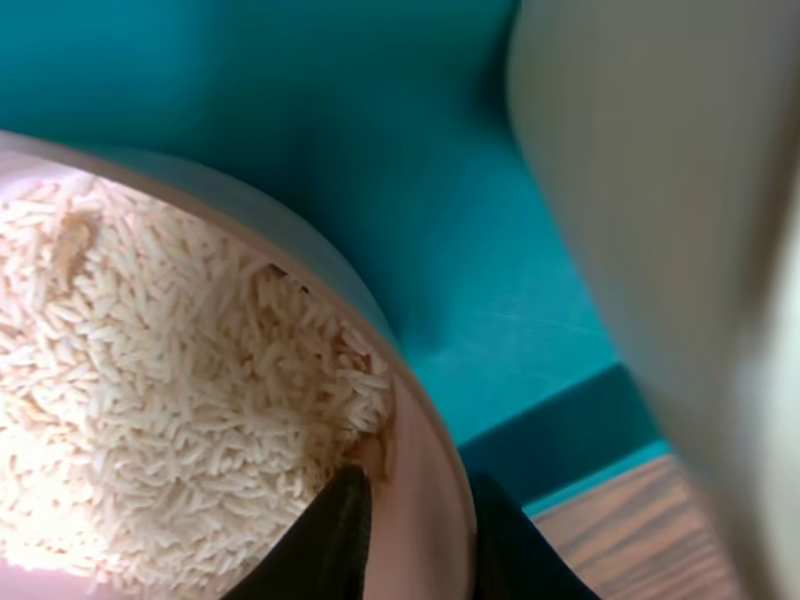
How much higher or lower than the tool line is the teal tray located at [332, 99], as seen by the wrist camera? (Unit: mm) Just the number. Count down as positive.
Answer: -62
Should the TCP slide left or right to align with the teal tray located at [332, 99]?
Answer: left
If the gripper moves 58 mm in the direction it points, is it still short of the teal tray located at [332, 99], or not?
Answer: Nope.
